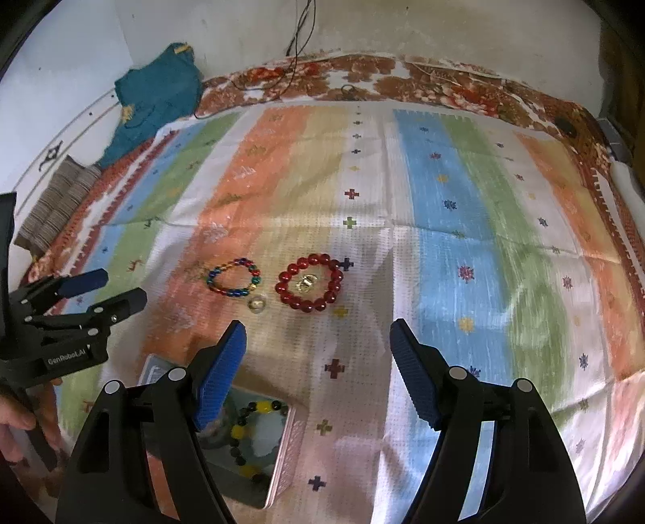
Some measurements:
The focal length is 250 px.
Tell me how far into the scene the surface at (x=428, y=370) sits, measured from the camera. [inches] Digits only. -> 3.1
For the log: distance between the surface at (x=277, y=394) and the surface at (x=164, y=234), in inches? Digits only. -> 11.8
Is the surface at (x=164, y=234) nearer to the point the photo was taken from than the surface at (x=277, y=394)? True or false? -> False.
How far away does the surface at (x=462, y=74) sit from the point where this was shot, in inches? Digits only. -> 20.5
Which is the more distant of the surface at (x=382, y=418) and the surface at (x=190, y=353)? -> surface at (x=190, y=353)
What's the spatial distance between the surface at (x=456, y=348) and the surface at (x=190, y=353), in inches? Digits only. -> 11.2
